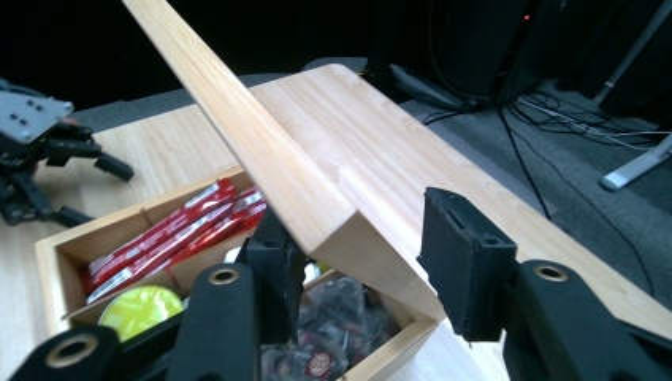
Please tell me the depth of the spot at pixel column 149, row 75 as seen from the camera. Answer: 1.48 metres
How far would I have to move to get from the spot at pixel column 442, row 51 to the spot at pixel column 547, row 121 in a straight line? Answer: 0.67 metres
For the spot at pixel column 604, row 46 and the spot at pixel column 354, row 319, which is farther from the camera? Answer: the spot at pixel column 604, row 46
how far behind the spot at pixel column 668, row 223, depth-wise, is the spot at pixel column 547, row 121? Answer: 0.41 metres
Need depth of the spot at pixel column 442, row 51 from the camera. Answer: 1.53 metres
